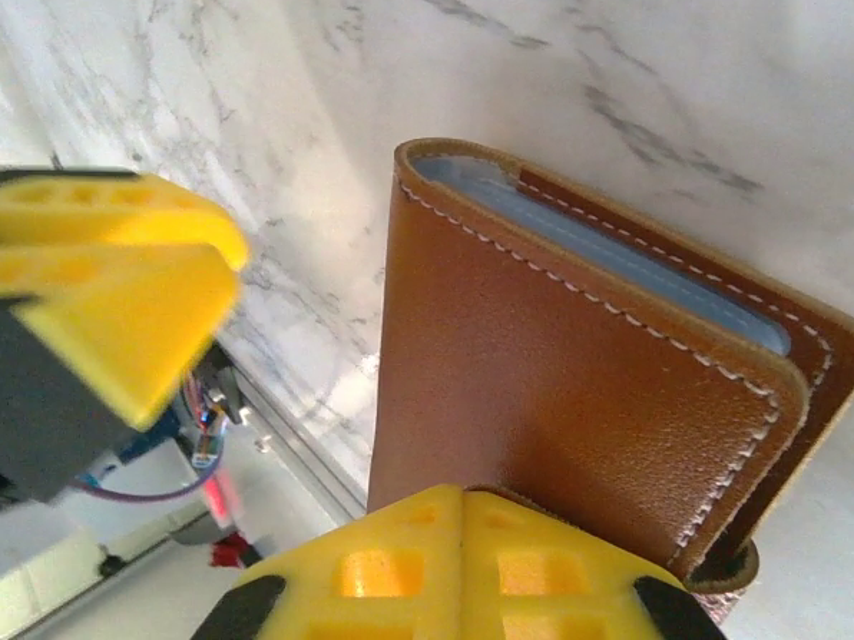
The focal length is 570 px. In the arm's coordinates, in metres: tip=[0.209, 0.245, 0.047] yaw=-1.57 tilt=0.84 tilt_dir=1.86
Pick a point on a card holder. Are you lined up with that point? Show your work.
Card holder: at (573, 395)
Where the gripper would land, going straight down: (497, 488)
Gap right in the image ≈ 0.009 m
Gap up in the image ≈ 0.026 m
Image right, in the arm's axes = (cos(yaw), sin(yaw)) = (cos(-1.57), sin(-1.57)) = (0.001, -1.000)
Image up, in the arm's axes = (-sin(yaw), cos(yaw)) = (1.000, 0.001)
Move = gap right × image right + gap up × image up = 0.009 × (0.001, -1.000) + 0.026 × (1.000, 0.001) = (0.026, -0.009) m
New position = tip + move = (0.209, 0.245) + (0.026, -0.009) = (0.235, 0.236) m
Length of the move = √(0.026² + (-0.009)²) = 0.028 m
Lined up (within 0.02 m)? 0.028 ≥ 0.02, so no
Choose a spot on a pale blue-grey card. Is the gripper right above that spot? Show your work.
Pale blue-grey card: at (649, 271)
Where the gripper would land, going straight down: (497, 488)
Gap right in the image ≈ 0.009 m
Gap up in the image ≈ 0.041 m
Image right, in the arm's axes = (cos(yaw), sin(yaw)) = (cos(-1.57), sin(-1.57)) = (0.001, -1.000)
Image up, in the arm's axes = (-sin(yaw), cos(yaw)) = (1.000, 0.001)
Move = gap right × image right + gap up × image up = 0.009 × (0.001, -1.000) + 0.041 × (1.000, 0.001) = (0.041, -0.009) m
New position = tip + move = (0.209, 0.245) + (0.041, -0.009) = (0.250, 0.236) m
Length of the move = √(0.041² + (-0.009)²) = 0.042 m
Lined up (within 0.02 m)? 0.042 ≥ 0.02, so no
